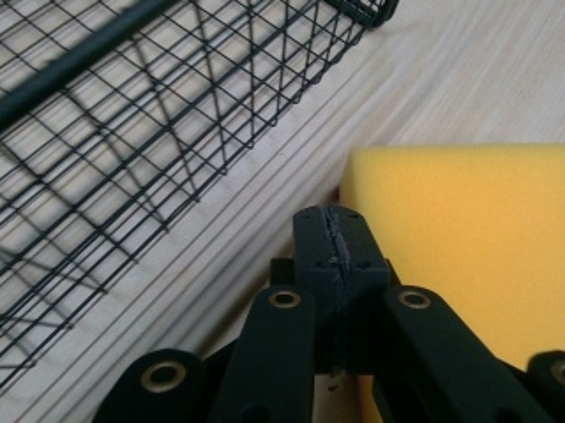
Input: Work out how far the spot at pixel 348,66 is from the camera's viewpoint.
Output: Around 155 mm
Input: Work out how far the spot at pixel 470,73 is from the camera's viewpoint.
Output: Around 158 mm
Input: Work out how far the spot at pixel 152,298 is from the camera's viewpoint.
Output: Around 121 mm
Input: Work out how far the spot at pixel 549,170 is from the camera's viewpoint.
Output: Around 108 mm
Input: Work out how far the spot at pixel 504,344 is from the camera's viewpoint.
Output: Around 88 mm
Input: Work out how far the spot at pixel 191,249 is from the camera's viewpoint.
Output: Around 127 mm
